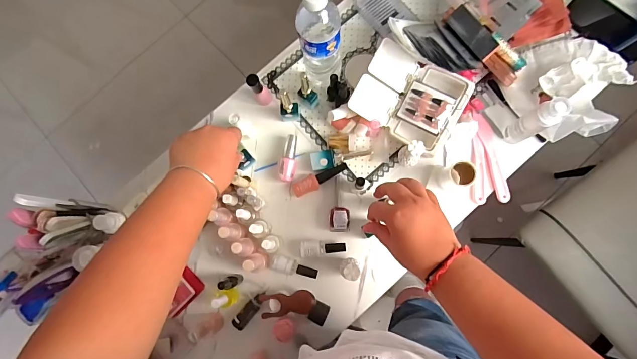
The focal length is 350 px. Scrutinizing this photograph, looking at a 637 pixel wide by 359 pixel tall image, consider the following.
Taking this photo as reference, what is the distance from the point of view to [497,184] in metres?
0.594

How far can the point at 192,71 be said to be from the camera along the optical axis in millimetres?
1656

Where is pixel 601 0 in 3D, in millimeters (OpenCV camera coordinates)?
(513, -324, 638)

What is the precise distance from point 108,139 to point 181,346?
4.291 feet

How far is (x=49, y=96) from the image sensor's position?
1.493 metres

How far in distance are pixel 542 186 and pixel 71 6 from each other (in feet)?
7.712

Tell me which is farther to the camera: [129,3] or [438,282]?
[129,3]

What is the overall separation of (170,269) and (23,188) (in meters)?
1.491

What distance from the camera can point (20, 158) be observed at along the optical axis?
141.5 cm

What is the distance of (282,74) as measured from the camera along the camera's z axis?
0.661m

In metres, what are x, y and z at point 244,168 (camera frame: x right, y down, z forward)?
(-0.128, -0.019, 0.613)

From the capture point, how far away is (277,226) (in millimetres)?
611

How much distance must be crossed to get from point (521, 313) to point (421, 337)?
0.868ft

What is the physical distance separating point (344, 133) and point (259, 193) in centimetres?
18.4

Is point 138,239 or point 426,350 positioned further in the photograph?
point 426,350

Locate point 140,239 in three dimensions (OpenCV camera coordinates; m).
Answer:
(-0.176, 0.059, 0.349)

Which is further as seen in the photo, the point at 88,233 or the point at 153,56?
the point at 153,56

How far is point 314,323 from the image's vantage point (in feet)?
1.842

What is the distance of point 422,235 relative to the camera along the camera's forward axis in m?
0.418

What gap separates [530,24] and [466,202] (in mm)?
325

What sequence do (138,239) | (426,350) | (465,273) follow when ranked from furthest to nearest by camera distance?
(426,350), (465,273), (138,239)

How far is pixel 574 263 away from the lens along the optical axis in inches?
35.12

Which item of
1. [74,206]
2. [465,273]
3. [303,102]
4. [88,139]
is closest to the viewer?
[465,273]
